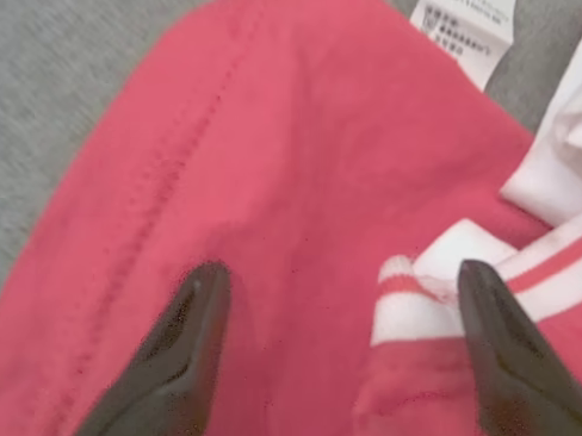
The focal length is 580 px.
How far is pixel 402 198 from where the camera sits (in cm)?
13.0

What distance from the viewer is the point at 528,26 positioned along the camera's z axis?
168mm

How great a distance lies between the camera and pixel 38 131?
12.6 centimetres

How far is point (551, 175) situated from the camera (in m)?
0.13

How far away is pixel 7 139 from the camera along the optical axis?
12.4cm

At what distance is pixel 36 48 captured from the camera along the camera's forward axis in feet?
0.43

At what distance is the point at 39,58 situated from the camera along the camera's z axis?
0.428ft

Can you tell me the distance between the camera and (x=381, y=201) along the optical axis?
128 mm

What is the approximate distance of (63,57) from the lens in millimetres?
132
